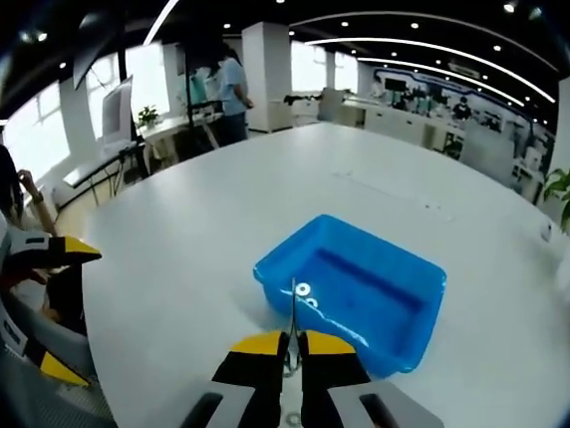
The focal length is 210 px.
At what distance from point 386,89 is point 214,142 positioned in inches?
162.16

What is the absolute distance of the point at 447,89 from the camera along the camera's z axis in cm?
282.3

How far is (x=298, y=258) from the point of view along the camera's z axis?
24.2cm

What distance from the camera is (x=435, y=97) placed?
10.233ft

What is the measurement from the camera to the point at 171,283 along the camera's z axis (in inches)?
9.40

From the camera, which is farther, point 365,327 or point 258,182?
point 258,182

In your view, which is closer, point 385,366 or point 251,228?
point 385,366

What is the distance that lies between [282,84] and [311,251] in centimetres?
412.6

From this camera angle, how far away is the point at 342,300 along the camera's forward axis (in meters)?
0.212

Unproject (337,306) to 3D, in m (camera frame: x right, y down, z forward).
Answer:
(0.056, 0.099, 0.205)

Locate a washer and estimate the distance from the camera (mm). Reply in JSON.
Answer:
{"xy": [303, 290], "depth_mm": 225}

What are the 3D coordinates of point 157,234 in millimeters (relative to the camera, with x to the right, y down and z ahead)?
(-227, 34, 326)

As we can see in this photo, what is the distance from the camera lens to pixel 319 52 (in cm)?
403.7

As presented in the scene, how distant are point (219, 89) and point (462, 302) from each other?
219.5 cm

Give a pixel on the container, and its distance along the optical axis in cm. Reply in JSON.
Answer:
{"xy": [364, 236], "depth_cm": 22.8}

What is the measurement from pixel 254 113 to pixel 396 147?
11.671 ft

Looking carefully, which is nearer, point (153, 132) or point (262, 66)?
point (153, 132)

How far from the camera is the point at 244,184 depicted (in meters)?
0.462

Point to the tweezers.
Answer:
[293, 315]

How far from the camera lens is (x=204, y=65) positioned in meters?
1.368
